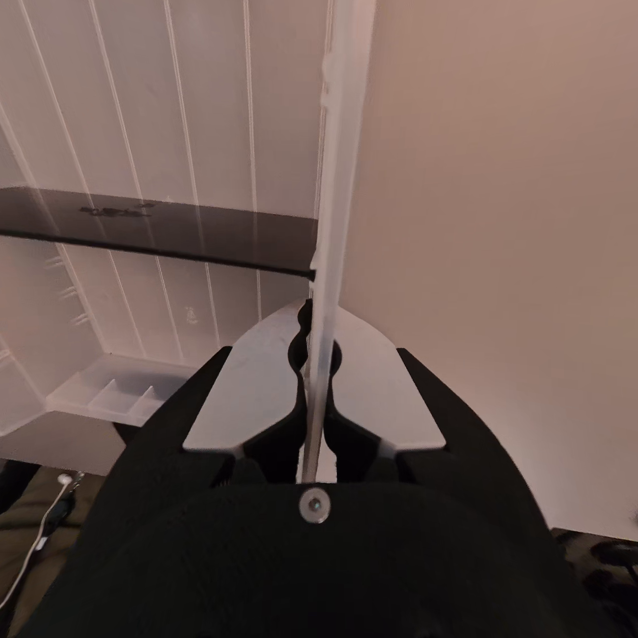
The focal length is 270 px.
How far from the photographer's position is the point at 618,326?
6.09 inches

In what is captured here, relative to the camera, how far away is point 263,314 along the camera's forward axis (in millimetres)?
189

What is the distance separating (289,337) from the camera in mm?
101

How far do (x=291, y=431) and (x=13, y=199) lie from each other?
194 mm

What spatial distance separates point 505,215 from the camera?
0.442ft

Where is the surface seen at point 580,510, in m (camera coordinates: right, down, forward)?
(0.247, 0.181, 0.253)

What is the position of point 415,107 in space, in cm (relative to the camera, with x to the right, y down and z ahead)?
(4.3, -9.3, 11.8)

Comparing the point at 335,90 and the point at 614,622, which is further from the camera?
the point at 614,622

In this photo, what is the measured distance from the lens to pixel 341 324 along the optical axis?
0.108 metres

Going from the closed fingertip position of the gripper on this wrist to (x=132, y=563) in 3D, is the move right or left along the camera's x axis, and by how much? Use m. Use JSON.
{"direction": "left", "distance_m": 0.029}

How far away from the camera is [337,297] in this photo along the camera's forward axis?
2.98 inches

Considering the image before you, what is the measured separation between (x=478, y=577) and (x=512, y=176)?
15.2 centimetres

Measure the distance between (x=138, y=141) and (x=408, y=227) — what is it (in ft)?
0.492

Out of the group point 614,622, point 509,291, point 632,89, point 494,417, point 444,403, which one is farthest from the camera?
point 614,622

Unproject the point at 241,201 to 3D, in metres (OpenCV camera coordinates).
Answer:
(-0.044, -0.066, 0.150)

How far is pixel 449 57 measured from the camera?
0.356ft

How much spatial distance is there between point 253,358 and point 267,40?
0.439ft

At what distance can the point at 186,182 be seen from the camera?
149mm

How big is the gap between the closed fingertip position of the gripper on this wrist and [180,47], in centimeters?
13.2

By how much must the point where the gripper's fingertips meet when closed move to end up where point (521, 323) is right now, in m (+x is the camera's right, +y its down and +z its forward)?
(0.125, 0.010, 0.018)

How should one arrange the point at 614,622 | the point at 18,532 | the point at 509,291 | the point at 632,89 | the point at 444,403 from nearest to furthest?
1. the point at 444,403
2. the point at 632,89
3. the point at 509,291
4. the point at 18,532
5. the point at 614,622

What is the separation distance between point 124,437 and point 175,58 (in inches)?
12.40

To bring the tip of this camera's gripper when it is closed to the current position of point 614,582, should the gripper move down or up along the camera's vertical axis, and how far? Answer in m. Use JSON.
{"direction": "down", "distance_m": 1.493}

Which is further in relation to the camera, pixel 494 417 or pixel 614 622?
pixel 614 622

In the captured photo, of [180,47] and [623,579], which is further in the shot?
[623,579]

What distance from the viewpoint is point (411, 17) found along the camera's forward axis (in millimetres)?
105

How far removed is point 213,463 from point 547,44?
18.3cm
